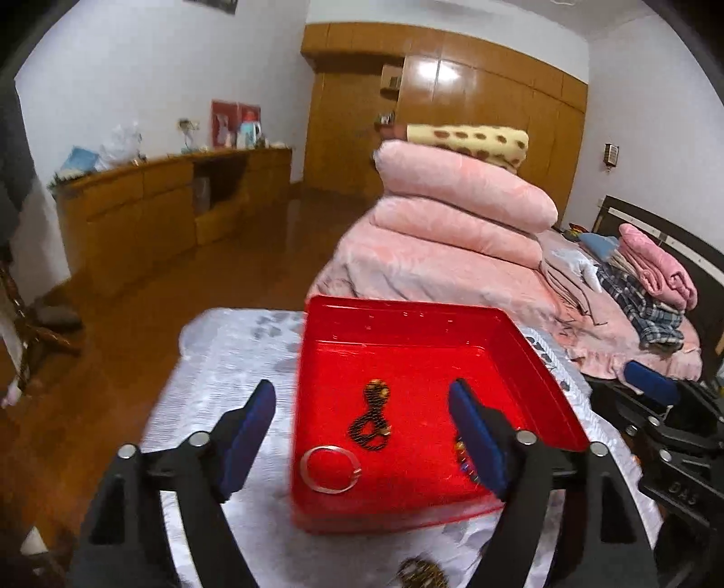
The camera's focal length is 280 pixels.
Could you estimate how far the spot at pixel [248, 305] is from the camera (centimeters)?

119.6 cm

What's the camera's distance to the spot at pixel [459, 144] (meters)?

0.758 m

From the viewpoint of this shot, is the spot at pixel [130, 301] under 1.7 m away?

yes

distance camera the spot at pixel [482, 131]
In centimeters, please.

73.8 cm

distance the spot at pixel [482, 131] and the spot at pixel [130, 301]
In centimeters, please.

168.2 cm

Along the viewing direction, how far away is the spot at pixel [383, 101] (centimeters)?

282.5 cm

